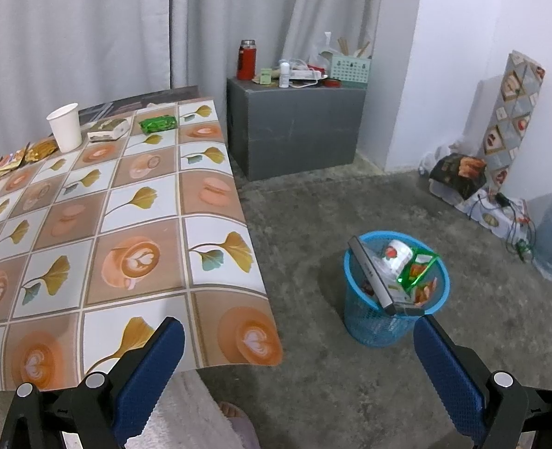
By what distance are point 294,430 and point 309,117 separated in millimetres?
1096

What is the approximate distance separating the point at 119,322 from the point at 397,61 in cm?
134.8

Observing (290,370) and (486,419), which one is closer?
(486,419)

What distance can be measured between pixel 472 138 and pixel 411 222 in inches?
31.49

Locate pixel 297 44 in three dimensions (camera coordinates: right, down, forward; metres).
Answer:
(0.086, -0.898, 1.220)

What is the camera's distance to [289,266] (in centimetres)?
87.0

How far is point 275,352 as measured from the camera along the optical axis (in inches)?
8.45

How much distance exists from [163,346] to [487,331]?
37.14 inches

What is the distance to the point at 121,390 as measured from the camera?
0.204ft

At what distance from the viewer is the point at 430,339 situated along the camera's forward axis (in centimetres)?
8.5

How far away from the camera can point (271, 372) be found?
0.611 metres

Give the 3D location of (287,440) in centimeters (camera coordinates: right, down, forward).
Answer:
(1.3, 45.9, 48.3)

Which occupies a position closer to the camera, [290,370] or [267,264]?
[290,370]

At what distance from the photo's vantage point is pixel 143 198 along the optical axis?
0.319m

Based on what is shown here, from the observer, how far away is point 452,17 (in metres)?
0.865

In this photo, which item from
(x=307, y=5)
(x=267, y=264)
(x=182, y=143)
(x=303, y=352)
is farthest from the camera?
(x=307, y=5)

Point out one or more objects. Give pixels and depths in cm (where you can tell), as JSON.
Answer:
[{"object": "cup", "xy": [65, 127]}, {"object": "grey cabinet", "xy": [297, 122], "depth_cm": 112.9}, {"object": "blue mesh bin", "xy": [395, 289]}]

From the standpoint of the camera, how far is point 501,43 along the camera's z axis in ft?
3.034
